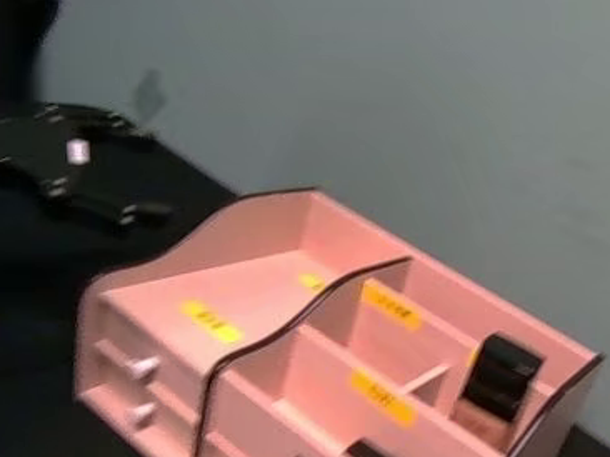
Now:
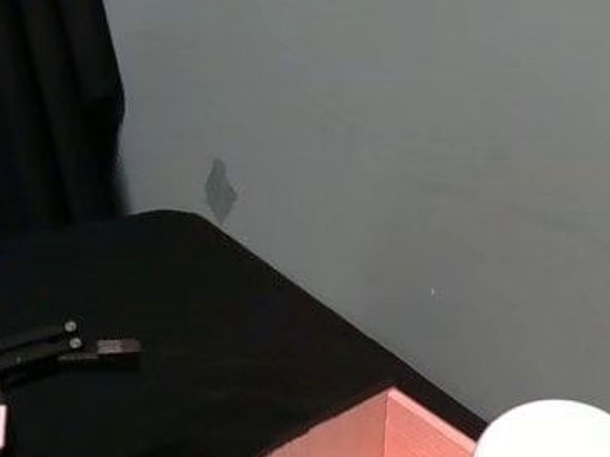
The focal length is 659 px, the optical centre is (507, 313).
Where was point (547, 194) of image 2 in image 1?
[420, 113]
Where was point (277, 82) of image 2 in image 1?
[223, 14]
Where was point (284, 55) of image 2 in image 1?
out of view
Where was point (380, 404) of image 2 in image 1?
[307, 199]
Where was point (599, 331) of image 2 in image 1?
[443, 206]
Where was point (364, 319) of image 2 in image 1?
hidden
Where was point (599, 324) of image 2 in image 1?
[444, 202]
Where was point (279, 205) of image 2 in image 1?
[205, 112]
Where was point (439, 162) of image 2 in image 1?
[347, 86]
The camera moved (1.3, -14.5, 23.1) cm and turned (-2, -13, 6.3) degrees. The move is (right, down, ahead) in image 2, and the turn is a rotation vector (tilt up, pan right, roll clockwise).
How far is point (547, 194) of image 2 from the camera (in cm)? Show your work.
In image 1: (420, 113)
Lens distortion: small
With the camera's turn undone = (420, 113) rotated by (2, 13, -6.3) degrees = (547, 92)
Disparity in y = 92 - 194 = -102 px
Pixels from centre = 92 - 313 = -221 px
Depth = (focal length × move down - pixels from centre × move ahead) / disparity = (659 × (-14.5) - (-221) × 23.1) / (-102) = (-9555.5 - (-5105.1)) / (-102) = -4450.4 / (-102) = 43.6 cm
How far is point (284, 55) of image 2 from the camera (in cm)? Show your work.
In image 1: out of view, so can't triangulate
Depth by eye ≈ 57.2 cm
